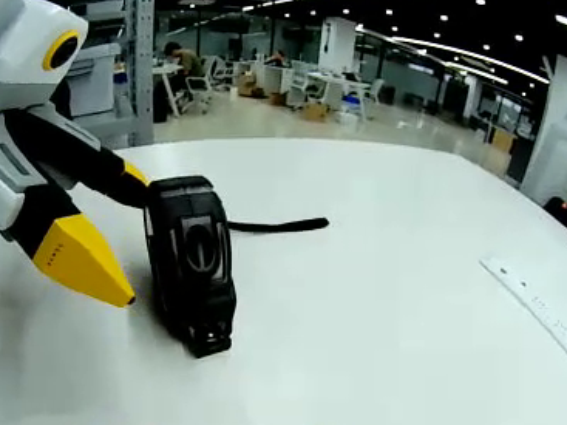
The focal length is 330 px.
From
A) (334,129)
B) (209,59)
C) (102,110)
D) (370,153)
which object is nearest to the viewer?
(370,153)

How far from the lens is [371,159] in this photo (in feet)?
2.033

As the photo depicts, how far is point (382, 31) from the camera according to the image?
224.92 inches

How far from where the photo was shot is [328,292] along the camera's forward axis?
25.6 centimetres

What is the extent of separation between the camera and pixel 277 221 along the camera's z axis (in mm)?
346

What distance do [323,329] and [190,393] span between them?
10.3 centimetres

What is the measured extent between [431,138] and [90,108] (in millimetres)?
4582

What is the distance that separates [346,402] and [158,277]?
14.6 centimetres

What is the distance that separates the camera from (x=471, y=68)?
5.338m

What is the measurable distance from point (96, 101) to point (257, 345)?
112.8 cm

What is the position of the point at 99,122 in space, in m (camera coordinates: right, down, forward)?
(-0.568, -0.314, 0.907)

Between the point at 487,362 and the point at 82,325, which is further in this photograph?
the point at 487,362

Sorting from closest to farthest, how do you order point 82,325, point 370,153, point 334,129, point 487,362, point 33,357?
point 33,357
point 82,325
point 487,362
point 370,153
point 334,129

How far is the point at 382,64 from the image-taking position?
589.3 centimetres

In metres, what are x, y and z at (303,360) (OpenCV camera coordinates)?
(0.015, 0.093, 0.192)

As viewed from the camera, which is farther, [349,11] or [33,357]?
[349,11]

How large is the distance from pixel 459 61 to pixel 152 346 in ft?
23.792

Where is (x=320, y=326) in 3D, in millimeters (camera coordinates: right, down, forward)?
(28, 80, 221)

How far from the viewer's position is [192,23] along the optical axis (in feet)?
18.026

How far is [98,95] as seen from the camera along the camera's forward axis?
0.977 meters

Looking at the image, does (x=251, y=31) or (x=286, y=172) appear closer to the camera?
(x=286, y=172)

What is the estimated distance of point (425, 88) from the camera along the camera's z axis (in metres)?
5.910

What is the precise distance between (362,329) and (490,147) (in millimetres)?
6036
